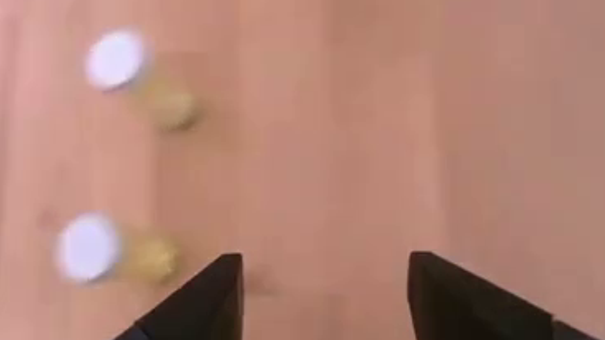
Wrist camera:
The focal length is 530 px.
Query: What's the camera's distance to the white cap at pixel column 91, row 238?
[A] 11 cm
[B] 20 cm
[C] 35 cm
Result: [B] 20 cm
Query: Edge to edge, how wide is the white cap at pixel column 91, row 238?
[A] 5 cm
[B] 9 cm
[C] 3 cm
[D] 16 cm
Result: [C] 3 cm
